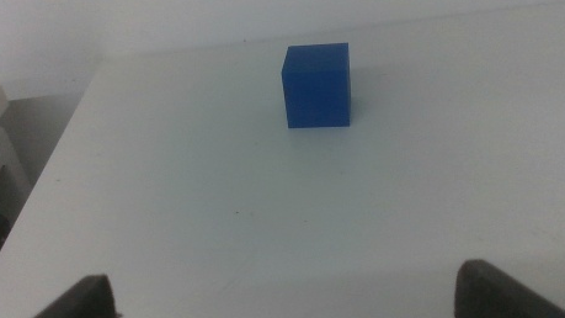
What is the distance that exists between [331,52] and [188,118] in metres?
0.14

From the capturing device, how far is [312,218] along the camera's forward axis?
0.35 meters

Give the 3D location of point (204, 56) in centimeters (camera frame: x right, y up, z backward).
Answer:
(-8.3, 11.0, -59.8)

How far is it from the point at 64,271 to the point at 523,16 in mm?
496

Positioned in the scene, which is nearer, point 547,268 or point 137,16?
point 547,268

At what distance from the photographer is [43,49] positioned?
60.5 cm

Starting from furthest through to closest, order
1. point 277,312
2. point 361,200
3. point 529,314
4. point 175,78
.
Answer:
point 175,78
point 361,200
point 277,312
point 529,314

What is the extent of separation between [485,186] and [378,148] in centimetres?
8.1

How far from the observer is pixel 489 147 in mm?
392

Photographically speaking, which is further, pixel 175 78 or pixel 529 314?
pixel 175 78

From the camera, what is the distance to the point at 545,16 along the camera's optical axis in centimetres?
57.0

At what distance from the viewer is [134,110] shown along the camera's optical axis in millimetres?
506

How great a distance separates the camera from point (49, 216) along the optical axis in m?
0.38

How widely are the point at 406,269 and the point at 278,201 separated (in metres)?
0.10

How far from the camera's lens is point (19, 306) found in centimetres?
31.4

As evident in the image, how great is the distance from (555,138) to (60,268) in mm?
337

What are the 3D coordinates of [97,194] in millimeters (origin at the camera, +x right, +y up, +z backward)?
(-133, -25, -398)

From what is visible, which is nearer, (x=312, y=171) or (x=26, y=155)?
(x=312, y=171)

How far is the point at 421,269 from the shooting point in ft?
1.00

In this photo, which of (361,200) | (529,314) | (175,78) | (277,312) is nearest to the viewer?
(529,314)

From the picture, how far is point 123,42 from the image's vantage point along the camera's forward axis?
1.977ft

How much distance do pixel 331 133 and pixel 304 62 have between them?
0.06 m

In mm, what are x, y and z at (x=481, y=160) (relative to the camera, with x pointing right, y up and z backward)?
(134, -1, -379)
